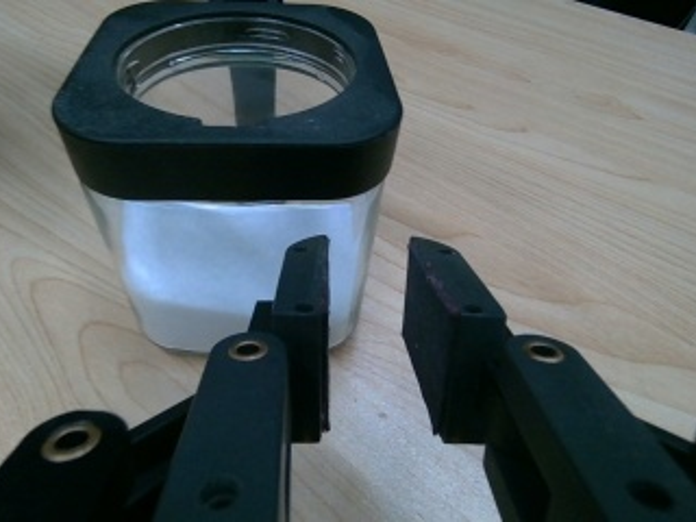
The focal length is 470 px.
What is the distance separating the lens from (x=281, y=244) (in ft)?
0.376

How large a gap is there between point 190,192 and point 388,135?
0.041 m

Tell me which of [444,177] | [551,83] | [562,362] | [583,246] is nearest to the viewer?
[562,362]

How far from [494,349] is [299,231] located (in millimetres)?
51

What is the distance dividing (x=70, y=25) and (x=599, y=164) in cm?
33.6

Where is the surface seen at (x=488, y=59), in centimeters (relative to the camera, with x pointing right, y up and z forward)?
(9.2, 13.3, 31.5)

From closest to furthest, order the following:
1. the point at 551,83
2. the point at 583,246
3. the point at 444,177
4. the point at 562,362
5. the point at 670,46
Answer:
the point at 562,362
the point at 583,246
the point at 444,177
the point at 551,83
the point at 670,46

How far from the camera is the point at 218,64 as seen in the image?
0.447 feet

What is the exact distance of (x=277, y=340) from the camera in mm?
75

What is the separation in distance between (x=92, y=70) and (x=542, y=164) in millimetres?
204

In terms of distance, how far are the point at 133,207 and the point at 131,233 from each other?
0.011 m

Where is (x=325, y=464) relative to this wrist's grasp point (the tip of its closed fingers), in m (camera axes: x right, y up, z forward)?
(-0.011, -0.047, 0.016)

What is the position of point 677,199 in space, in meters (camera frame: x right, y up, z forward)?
(0.155, 0.029, 0.227)

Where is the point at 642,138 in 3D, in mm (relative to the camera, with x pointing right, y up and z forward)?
(160, 67, 263)

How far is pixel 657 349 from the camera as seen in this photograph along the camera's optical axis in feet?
0.546

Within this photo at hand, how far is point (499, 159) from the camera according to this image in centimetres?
23.6

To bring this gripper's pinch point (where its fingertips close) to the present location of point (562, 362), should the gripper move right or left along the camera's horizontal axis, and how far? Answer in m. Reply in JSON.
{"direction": "right", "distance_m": 0.028}

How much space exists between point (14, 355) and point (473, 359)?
5.49 inches

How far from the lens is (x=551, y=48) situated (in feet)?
1.101

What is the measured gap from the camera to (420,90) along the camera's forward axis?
0.280 meters

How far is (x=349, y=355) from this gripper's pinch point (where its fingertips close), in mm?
46

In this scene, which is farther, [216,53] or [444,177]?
[444,177]

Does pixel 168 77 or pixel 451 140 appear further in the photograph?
pixel 451 140

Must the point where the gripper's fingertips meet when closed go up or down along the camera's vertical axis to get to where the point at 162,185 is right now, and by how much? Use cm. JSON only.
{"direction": "up", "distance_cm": 2.3}

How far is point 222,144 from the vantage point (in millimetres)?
87

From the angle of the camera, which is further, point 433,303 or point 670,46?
point 670,46

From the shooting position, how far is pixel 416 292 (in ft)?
0.320
